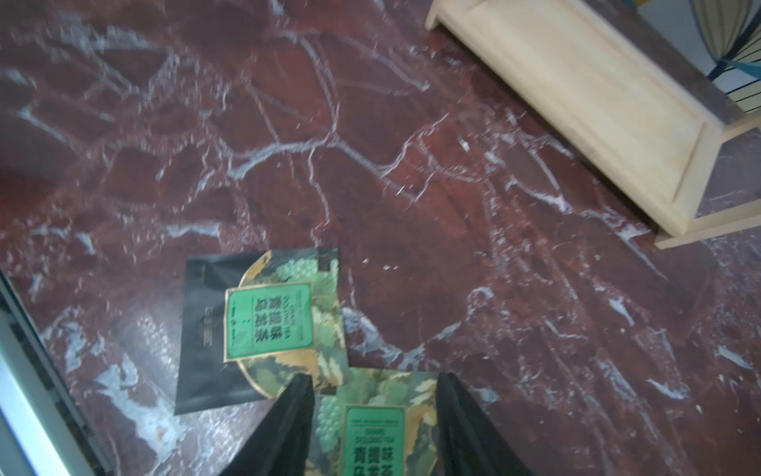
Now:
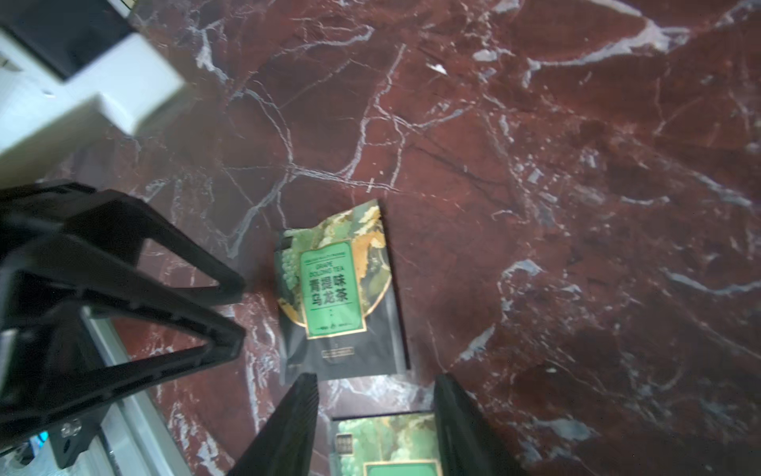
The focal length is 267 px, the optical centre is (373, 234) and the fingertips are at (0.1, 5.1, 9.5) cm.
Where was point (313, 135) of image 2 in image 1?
[361, 124]
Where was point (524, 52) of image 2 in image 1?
[510, 170]
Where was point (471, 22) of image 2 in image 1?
[488, 132]
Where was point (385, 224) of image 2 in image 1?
[404, 224]
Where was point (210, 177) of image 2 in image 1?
[228, 84]
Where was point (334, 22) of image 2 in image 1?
[402, 58]
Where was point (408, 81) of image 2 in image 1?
[444, 138]
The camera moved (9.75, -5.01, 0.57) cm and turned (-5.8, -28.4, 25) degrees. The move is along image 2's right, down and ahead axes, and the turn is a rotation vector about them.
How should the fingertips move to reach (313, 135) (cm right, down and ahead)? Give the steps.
Match in image 1: (361, 124)
Lens distortion: small
Corrected for the turn = (361, 124) rotated by (5.8, 28.4, -25) degrees = (440, 70)
Shift in x = 440 - 313 = 127 px
Pixels from centre = 440 - 373 = 67 px
Depth = (focal length * move right - pixels from centre * move ahead) / shift = (267 * 9.75 - 67 * 0.57) / 127 = (2603.25 - 38.19) / 127 = 2565.06 / 127 = 20.2 cm
Right of the camera: about -4.6 cm
Down from the camera: about -6.9 cm
Offset = (right, down, depth) - fingertips = (-4.6, -6.9, 20.2) - (0.1, 5.1, 9.5) = (-4.7, -12.0, 10.7) cm
Would closing now pinch that exact spot? no
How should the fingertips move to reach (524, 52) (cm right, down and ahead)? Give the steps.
Match in image 1: (510, 170)
Lens distortion: small
Corrected for the turn = (510, 170) rotated by (5.8, 28.4, -25) degrees = (686, -23)
Shift in x = 686 - 524 = 162 px
Pixels from centre = 686 - 373 = 313 px
Depth = (focal length * move right - pixels from centre * move ahead) / shift = (267 * 9.75 - 313 * 0.57) / 162 = (2603.25 - 178.41) / 162 = 2424.84 / 162 = 15.0 cm
Right of the camera: about 8.6 cm
Down from the camera: about -9.6 cm
Offset = (right, down, depth) - fingertips = (8.6, -9.6, 15.0) - (0.1, 5.1, 9.5) = (8.5, -14.7, 5.5) cm
Would closing now pinch that exact spot? no
